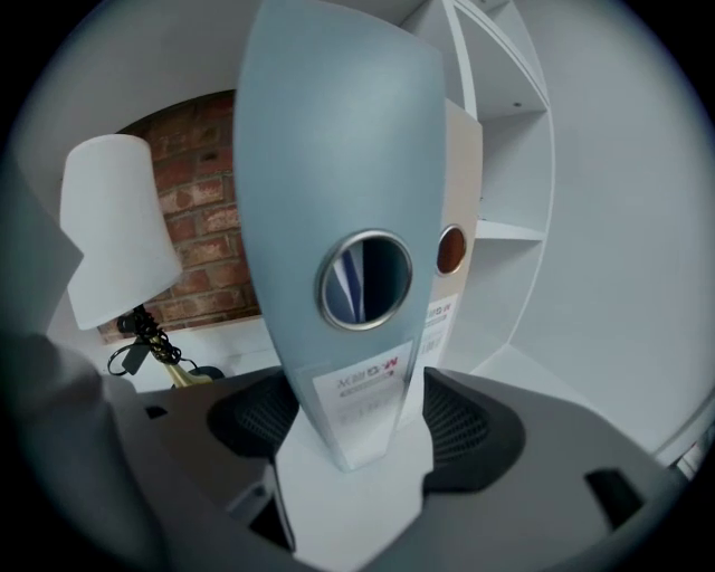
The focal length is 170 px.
From where this photo was taken, how far away is the spot at pixel <237, 222>? Tell me briefly. -> 0.289 meters or so.
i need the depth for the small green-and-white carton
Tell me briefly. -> There isn't a small green-and-white carton in this view.
Give the pixel coordinates of the tan binder. -> <456, 222>
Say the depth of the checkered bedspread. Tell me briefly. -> I don't see any checkered bedspread in this image.
Compute the depth of the spot at pixel <266, 372> in camera coordinates. Tell me briefly. -> 0.068 meters.
